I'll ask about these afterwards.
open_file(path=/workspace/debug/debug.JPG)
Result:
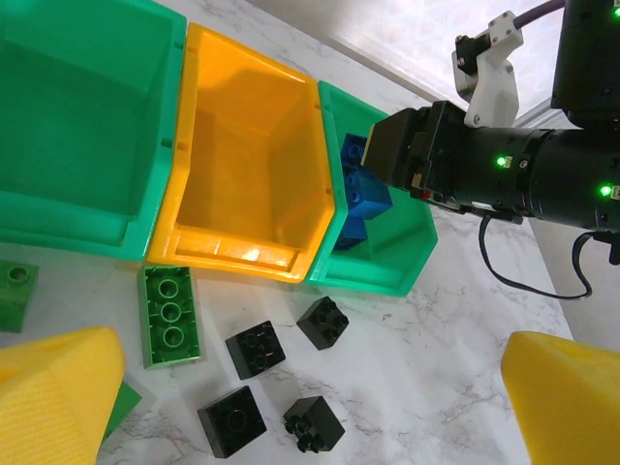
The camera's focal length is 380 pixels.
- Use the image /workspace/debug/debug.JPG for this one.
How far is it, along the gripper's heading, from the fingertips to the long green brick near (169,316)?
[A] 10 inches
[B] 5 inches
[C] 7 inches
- B
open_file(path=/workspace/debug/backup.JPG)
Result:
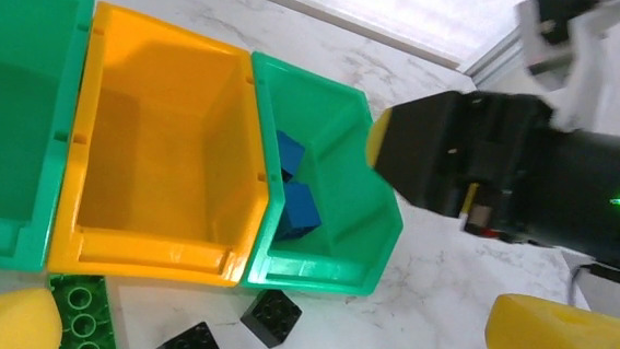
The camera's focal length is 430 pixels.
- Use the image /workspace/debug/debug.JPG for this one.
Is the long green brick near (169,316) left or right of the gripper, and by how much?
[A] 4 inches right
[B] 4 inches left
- B
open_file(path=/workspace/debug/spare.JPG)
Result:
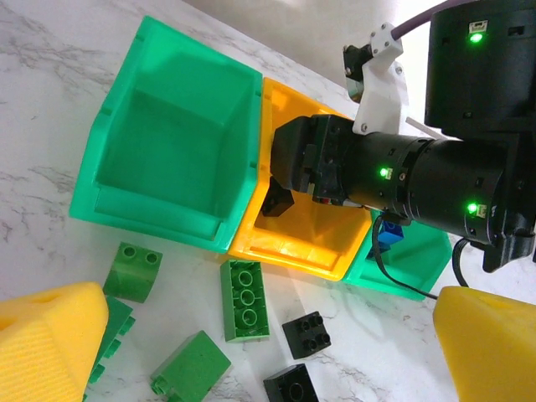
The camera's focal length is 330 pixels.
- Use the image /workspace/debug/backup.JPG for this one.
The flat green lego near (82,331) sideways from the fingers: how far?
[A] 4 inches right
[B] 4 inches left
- B
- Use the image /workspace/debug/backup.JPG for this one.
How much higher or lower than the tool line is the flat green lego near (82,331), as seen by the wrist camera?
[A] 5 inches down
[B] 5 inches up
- A
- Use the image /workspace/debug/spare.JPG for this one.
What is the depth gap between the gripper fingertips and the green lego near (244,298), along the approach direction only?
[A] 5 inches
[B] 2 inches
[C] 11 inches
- A
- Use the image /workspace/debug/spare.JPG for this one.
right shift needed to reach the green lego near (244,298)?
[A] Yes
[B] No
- B
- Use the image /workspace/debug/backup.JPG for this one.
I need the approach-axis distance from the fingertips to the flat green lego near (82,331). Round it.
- 4 inches
